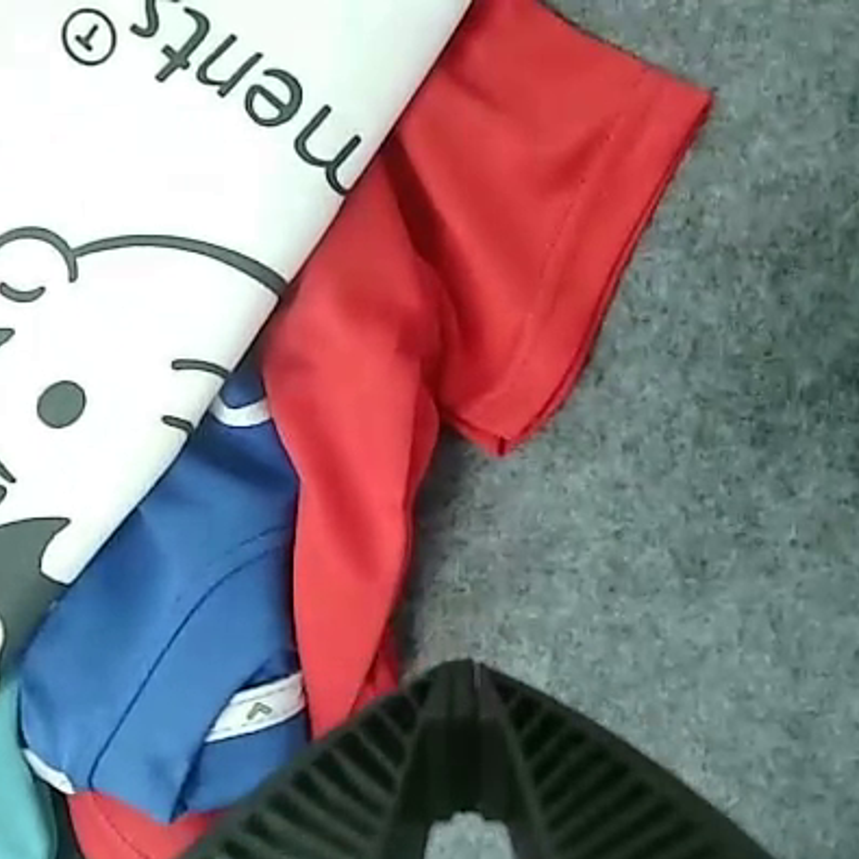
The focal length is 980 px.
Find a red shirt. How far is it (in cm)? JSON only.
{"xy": [457, 288], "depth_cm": 23.9}
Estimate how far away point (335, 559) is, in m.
0.23
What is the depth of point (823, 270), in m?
0.24
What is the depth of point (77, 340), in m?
0.21
